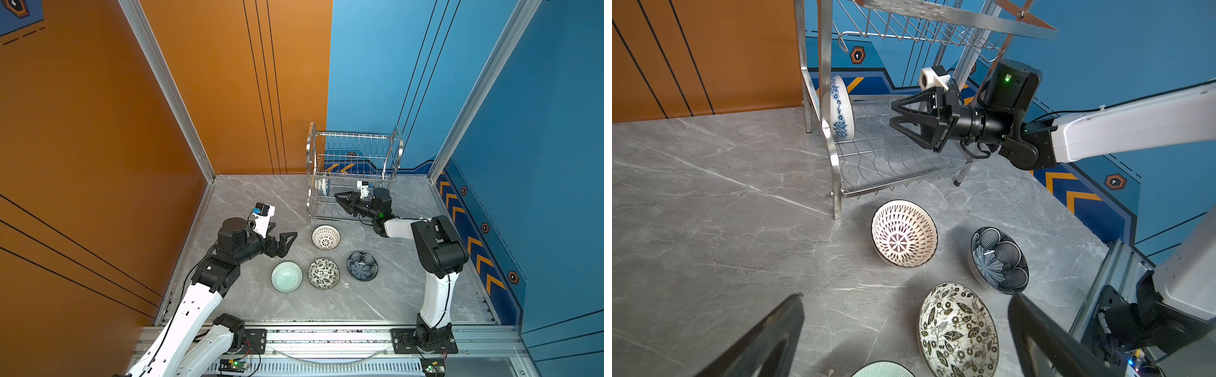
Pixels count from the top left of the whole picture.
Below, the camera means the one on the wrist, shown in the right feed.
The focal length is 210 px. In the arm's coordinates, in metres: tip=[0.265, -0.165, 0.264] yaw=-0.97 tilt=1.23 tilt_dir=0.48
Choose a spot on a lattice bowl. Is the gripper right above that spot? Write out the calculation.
Lattice bowl: at (903, 233)
Where the gripper would land: (847, 361)
Gap right in the image ≈ 0.067 m
Gap up in the image ≈ 0.176 m
Image right, in the arm's axes = (cos(yaw), sin(yaw)) = (cos(-0.97), sin(-0.97)) = (0.565, -0.825)
Image up, in the arm's axes = (-sin(yaw), cos(yaw)) = (0.825, 0.565)
Move = gap right × image right + gap up × image up = 0.067 × (0.565, -0.825) + 0.176 × (0.825, 0.565) = (0.183, 0.044) m
New position = tip + move = (0.265, -0.165) + (0.183, 0.044) = (0.448, -0.121) m
Length of the move = √(0.183² + 0.044²) = 0.188 m
Lined up (within 0.02 m)? 0.188 ≥ 0.02, so no
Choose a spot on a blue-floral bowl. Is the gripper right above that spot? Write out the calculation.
Blue-floral bowl: at (842, 111)
Where the gripper would land: (847, 361)
Gap right in the image ≈ -0.083 m
Gap up in the image ≈ 0.332 m
Image right, in the arm's axes = (cos(yaw), sin(yaw)) = (cos(-0.97), sin(-0.97)) = (0.565, -0.825)
Image up, in the arm's axes = (-sin(yaw), cos(yaw)) = (0.825, 0.565)
Move = gap right × image right + gap up × image up = -0.083 × (0.565, -0.825) + 0.332 × (0.825, 0.565) = (0.227, 0.256) m
New position = tip + move = (0.265, -0.165) + (0.227, 0.256) = (0.492, 0.091) m
Length of the move = √(0.227² + 0.256²) = 0.342 m
Lined up (within 0.02 m)? 0.342 ≥ 0.02, so no
